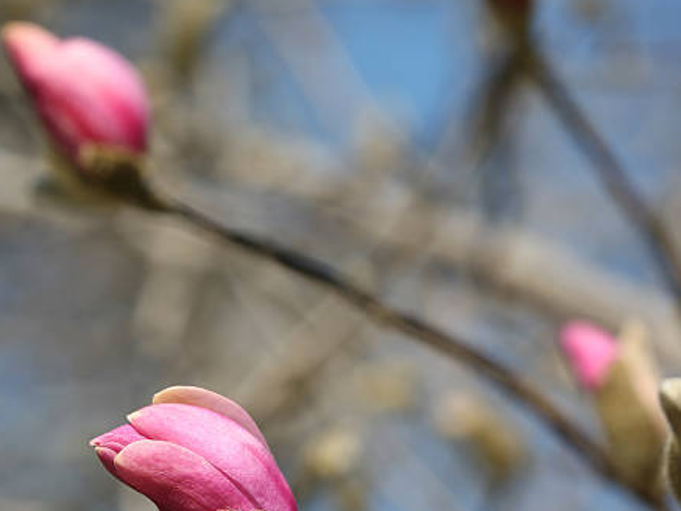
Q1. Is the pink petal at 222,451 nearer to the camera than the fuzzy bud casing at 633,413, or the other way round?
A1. the pink petal

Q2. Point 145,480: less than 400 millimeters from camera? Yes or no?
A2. yes

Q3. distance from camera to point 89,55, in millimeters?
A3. 338 millimeters

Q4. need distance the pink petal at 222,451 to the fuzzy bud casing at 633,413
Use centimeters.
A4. 12.2 centimeters

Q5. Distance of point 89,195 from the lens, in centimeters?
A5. 35.2 centimeters

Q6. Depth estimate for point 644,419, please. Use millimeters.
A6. 336 millimeters

